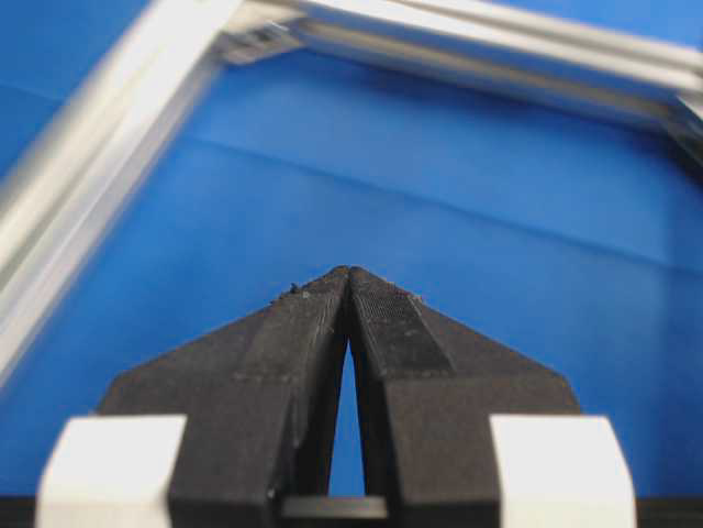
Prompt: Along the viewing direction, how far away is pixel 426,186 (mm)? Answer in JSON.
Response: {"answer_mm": 296}

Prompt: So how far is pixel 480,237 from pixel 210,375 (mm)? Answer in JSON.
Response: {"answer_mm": 218}

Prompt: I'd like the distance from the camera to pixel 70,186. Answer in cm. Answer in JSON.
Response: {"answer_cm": 26}

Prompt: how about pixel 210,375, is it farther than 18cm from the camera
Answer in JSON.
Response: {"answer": false}

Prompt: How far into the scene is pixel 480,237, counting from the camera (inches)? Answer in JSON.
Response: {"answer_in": 11}

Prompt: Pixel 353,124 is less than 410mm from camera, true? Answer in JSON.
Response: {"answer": true}

